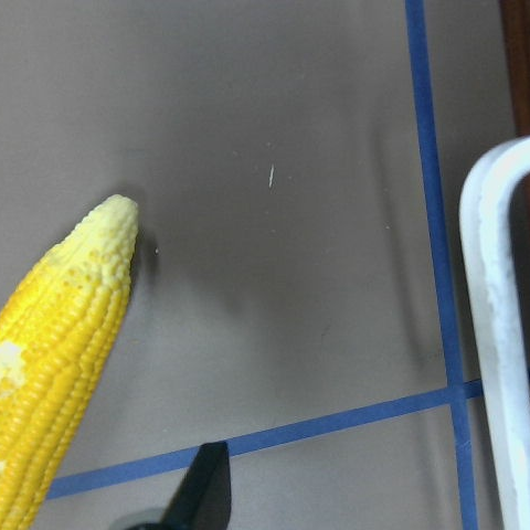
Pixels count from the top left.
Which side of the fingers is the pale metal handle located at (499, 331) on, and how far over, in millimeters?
right by 26
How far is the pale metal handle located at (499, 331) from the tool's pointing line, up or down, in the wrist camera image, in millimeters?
up by 46
